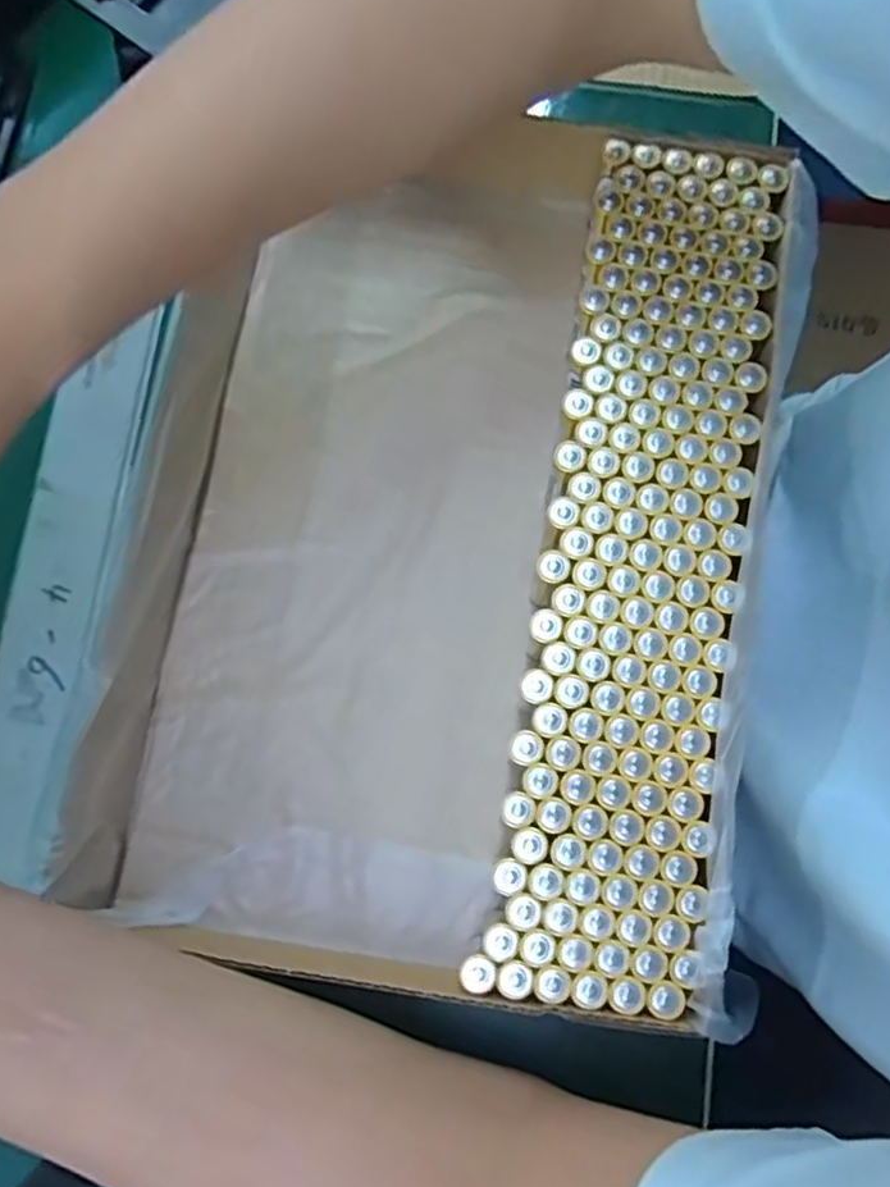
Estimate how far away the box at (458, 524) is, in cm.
35.5
